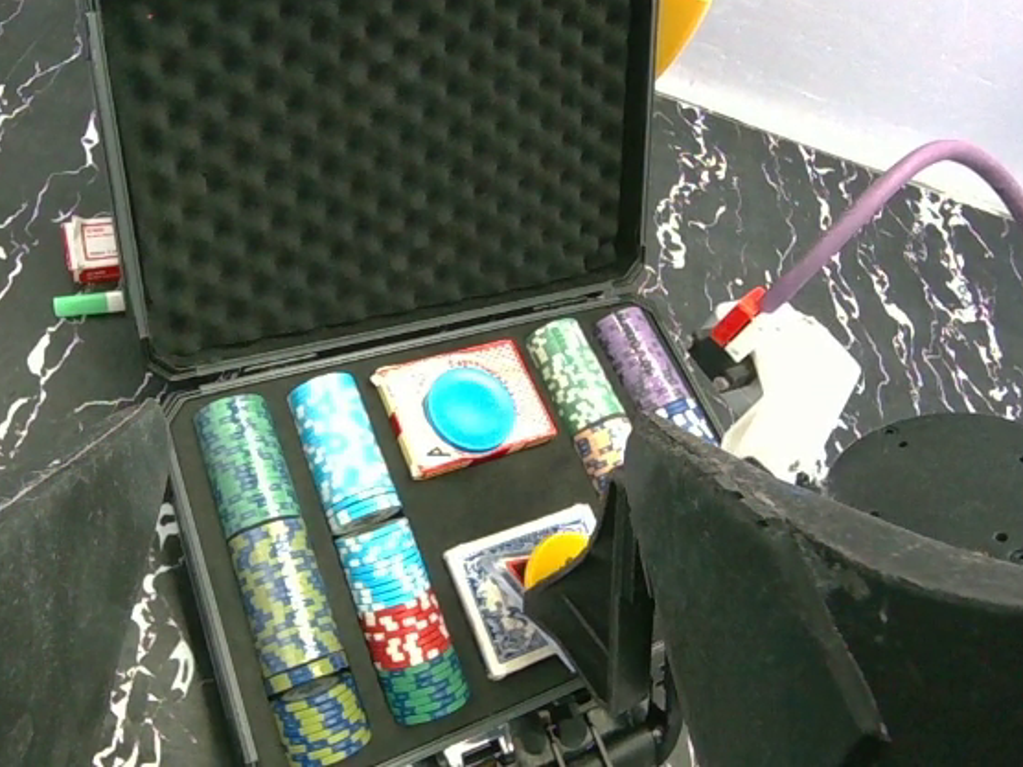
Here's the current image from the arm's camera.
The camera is 45cm above the work surface.
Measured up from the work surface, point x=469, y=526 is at 5cm.
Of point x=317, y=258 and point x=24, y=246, point x=24, y=246 is lower.
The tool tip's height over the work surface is 31cm.
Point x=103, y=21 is 17cm above the work surface.
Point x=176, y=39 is 16cm above the work surface.
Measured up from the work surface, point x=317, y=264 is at 7cm.
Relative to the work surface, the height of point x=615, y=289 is 5cm.
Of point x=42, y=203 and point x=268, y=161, point x=42, y=203 is lower.
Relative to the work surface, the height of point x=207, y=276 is 7cm.
